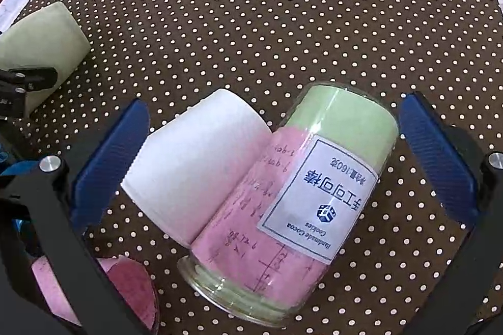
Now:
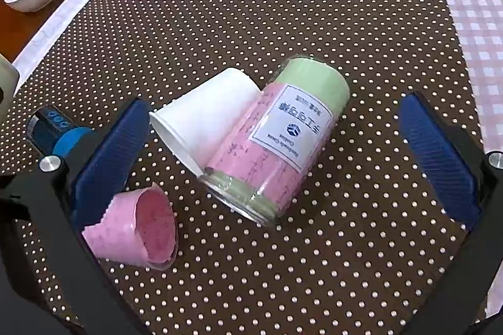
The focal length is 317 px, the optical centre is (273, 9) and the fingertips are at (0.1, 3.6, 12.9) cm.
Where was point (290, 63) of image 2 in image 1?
[314, 89]
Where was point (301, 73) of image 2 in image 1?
[334, 113]
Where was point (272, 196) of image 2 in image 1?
[288, 300]
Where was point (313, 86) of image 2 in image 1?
[353, 138]
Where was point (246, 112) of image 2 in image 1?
[250, 172]
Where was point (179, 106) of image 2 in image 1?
[156, 150]
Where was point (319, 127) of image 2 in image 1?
[361, 200]
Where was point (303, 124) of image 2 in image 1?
[340, 202]
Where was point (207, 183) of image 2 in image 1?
[193, 281]
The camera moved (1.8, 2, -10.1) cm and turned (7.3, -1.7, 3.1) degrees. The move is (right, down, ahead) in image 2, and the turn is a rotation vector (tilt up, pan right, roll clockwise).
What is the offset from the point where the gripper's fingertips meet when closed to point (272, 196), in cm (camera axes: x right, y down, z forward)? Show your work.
In image 1: (288, 300)
Lens distortion: too large to triangulate
Depth by eye ≈ 17.9 cm
Right of the camera ≈ -0.1 cm
Down from the camera ≈ 12.1 cm
From the fingertips = (right, down, depth) − fingertips = (-0.1, 12.1, 17.9) − (0.1, 3.6, 12.9) = (-0.2, 8.5, 5.0) cm
Between the fingers? no
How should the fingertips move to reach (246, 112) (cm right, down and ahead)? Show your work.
In image 1: (250, 172)
Lens distortion: large, but it mostly cancels out here
Corrected for the turn = (250, 172) rotated by (-7.3, 1.7, -3.1) degrees = (269, 228)
Disparity in y = 228 − 112 = 116 px
Pixels from centre = 228 − 9 = 219 px
Depth = (focal length × move down − pixels from centre × move ahead) / disparity = (317 × 2 − 219 × (-10.1)) / 116 = (634 − (-2211.9)) / 116 = 2845.9 / 116 = 24.5 cm
Right of the camera ≈ -2.2 cm
Down from the camera ≈ 8.3 cm
From the fingertips = (right, down, depth) − fingertips = (-2.2, 8.3, 24.5) − (0.1, 3.6, 12.9) = (-2.3, 4.7, 11.6) cm
Between the fingers? no
